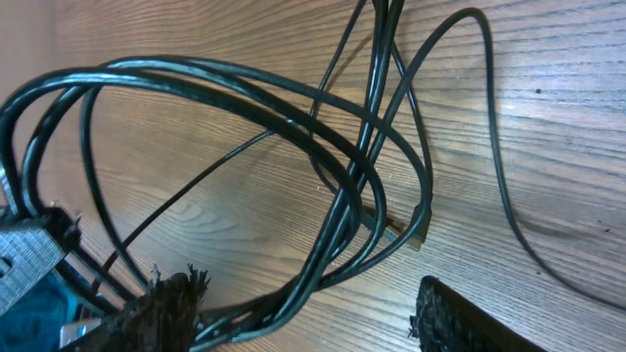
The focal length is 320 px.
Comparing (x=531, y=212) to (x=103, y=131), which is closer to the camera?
(x=531, y=212)

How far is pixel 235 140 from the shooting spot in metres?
0.364

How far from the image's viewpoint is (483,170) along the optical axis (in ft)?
0.723

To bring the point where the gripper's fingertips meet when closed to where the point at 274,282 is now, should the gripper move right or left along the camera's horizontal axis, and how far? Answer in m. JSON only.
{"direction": "left", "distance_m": 0.039}

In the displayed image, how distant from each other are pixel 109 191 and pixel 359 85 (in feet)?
1.691

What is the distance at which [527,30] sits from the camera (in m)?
0.199

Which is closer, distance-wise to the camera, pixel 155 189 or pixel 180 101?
pixel 180 101

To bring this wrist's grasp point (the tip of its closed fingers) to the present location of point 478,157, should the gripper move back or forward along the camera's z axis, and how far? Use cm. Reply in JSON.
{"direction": "forward", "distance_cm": 12.7}

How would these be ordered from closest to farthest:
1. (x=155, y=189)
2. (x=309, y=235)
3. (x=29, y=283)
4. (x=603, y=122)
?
(x=29, y=283) → (x=603, y=122) → (x=309, y=235) → (x=155, y=189)

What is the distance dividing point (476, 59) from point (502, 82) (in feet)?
0.078

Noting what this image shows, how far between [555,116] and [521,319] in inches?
5.35

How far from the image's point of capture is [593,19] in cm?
18.2

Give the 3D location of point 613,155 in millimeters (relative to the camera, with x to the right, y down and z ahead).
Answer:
(175, -11, 181)

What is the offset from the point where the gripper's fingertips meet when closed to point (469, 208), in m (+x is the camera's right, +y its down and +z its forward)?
(0.114, -0.010, 0.133)

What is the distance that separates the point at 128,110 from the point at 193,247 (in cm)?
25.3

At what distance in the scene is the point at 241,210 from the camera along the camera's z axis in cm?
36.7

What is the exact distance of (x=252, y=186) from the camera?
13.91 inches

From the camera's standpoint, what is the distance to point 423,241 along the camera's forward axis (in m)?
0.247

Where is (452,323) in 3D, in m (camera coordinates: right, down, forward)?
(0.033, 0.034, 0.073)

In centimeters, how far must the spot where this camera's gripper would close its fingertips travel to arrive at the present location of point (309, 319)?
25.4

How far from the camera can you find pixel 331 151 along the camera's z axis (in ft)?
0.953

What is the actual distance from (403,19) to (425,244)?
6.93 inches

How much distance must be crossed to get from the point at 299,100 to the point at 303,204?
10.2cm

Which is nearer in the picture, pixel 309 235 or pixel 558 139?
pixel 558 139

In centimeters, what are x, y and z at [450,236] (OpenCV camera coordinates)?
(10.5, 4.6, 23.7)

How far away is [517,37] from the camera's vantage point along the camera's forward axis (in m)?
0.203

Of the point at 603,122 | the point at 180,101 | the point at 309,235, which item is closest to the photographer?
the point at 603,122
